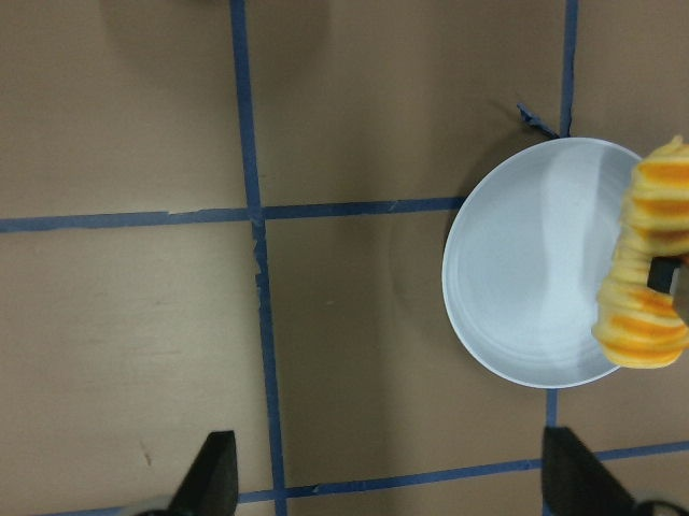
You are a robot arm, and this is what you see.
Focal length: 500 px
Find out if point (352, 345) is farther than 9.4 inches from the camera yes
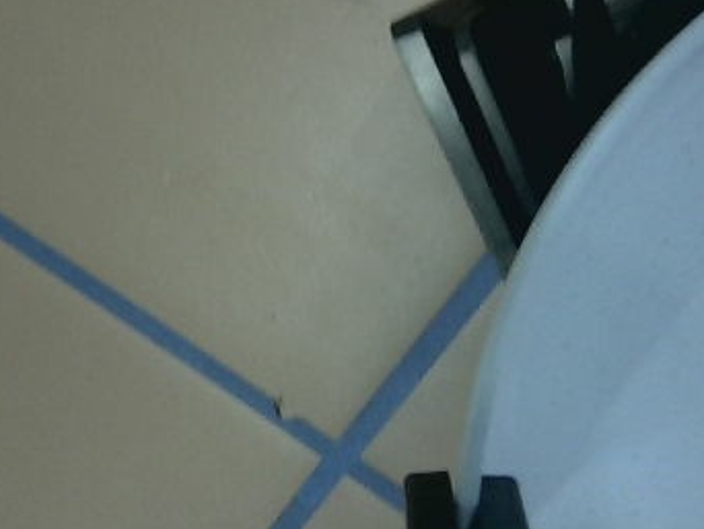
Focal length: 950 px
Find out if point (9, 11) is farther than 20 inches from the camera no
